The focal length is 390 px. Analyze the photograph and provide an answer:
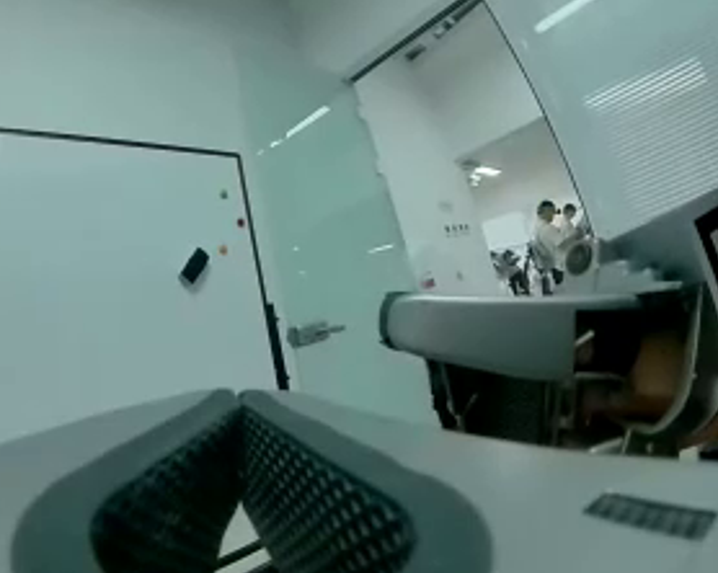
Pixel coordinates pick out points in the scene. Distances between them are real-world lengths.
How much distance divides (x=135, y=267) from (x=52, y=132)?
450mm

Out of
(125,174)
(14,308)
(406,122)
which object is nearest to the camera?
(14,308)

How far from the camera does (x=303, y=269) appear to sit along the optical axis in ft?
4.68

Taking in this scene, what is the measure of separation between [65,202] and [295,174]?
92.4 centimetres

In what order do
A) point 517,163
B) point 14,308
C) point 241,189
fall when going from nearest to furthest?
1. point 14,308
2. point 241,189
3. point 517,163

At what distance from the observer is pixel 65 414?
75.0 centimetres

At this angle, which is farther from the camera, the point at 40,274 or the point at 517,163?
the point at 517,163

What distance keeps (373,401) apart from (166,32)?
1.92 meters

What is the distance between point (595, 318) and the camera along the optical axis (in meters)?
0.14

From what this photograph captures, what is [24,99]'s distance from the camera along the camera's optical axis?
3.033 feet

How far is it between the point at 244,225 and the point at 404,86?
2.54m

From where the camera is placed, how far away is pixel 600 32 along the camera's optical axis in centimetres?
128.2

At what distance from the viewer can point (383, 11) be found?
6.045ft

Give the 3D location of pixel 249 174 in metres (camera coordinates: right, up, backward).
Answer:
(-0.393, 0.407, -1.341)

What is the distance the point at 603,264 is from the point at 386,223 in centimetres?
172.8

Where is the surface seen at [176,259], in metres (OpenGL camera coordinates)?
(-0.515, 0.064, -1.033)

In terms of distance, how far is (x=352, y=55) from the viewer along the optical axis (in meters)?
2.02

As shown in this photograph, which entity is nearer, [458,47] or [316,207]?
[316,207]

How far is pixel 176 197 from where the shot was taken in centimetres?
105.6

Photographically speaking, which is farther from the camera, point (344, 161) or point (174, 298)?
point (344, 161)

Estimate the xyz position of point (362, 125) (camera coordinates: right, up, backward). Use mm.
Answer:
(47, 853, -1987)

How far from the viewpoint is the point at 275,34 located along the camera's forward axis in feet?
6.69

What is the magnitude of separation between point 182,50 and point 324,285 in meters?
1.32
